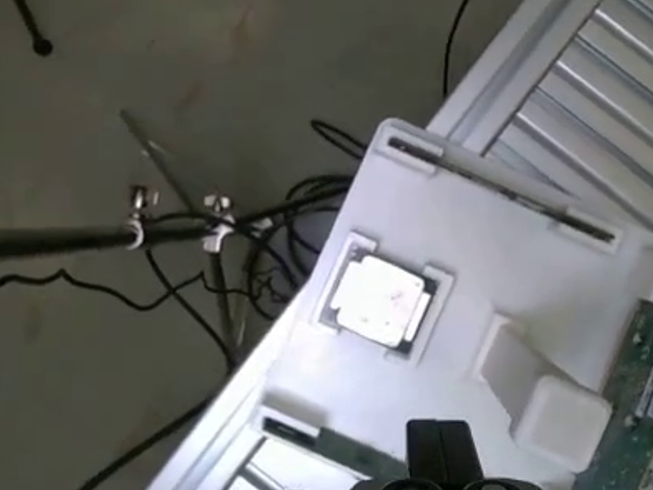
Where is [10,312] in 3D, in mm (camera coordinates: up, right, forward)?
(-126, -600, 1324)

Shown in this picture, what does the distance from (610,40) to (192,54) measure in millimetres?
1038

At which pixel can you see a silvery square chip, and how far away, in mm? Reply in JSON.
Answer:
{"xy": [378, 299], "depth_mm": 366}

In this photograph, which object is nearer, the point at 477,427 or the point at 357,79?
the point at 477,427

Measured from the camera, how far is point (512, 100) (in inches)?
14.89

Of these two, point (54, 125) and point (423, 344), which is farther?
point (54, 125)

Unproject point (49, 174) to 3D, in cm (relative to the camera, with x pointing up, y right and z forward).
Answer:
(13.9, -53.3, 131.3)

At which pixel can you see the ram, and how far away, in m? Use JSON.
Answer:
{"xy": [645, 392], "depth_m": 0.317}

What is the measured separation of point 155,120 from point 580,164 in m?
1.051

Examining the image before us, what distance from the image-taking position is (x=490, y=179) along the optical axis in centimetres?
36.0

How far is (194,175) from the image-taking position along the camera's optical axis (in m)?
1.283

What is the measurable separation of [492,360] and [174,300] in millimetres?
1011

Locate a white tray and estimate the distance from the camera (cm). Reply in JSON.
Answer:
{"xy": [525, 255], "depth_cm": 37.1}

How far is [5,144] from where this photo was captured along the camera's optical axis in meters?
1.320

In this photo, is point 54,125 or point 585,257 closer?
point 585,257

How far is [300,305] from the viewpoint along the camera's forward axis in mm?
384

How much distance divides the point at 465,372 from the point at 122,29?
3.779ft

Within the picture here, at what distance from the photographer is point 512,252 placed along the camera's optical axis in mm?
372

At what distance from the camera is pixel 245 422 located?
1.302ft

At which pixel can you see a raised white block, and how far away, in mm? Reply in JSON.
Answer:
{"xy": [550, 412], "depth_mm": 233}

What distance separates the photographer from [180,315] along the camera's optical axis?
1286 mm
